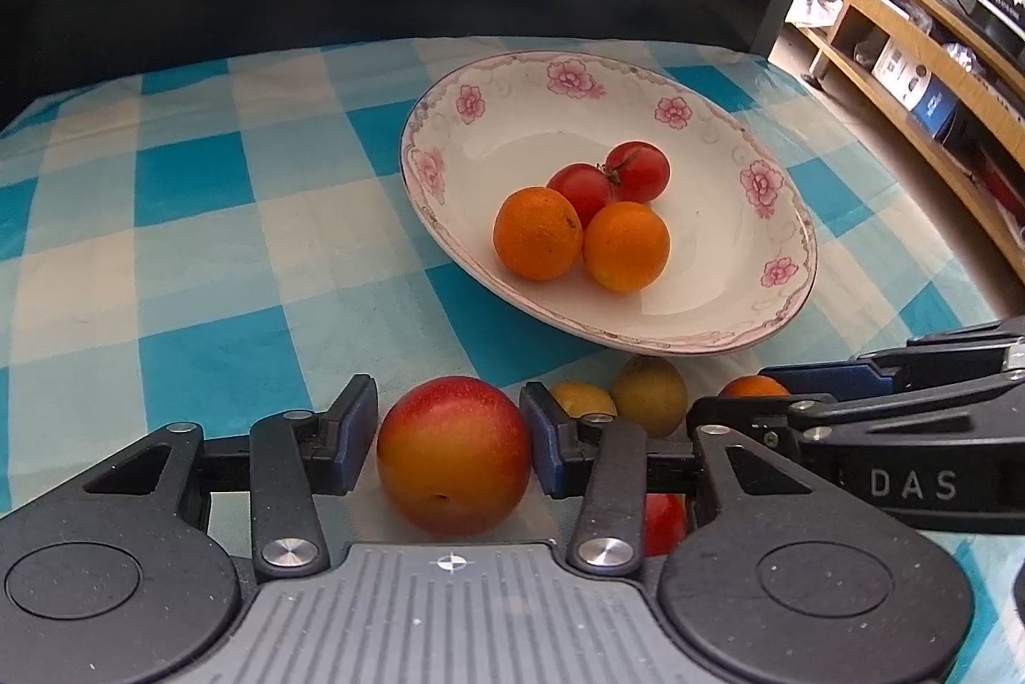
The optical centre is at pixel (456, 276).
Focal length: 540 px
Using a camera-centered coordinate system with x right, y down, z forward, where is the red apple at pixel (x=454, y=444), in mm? (1, 39, 116)
